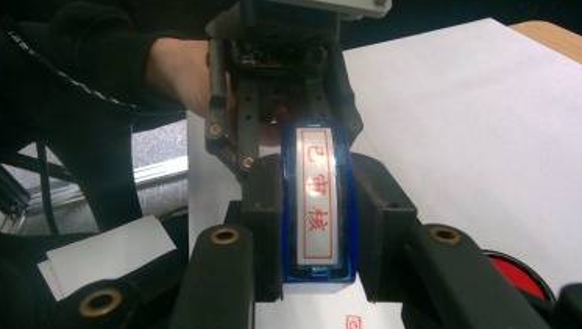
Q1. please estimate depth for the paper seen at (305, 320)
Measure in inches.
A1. 9.5 in.

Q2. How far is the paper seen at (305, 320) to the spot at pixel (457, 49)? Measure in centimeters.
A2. approx 43.4 cm

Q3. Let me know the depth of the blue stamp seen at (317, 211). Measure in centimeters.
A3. Looks like 9.0 cm.

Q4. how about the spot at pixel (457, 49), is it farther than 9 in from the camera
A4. Yes

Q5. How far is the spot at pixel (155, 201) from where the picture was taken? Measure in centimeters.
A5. Looks like 134.9 cm.

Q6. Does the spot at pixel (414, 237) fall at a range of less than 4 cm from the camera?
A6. No

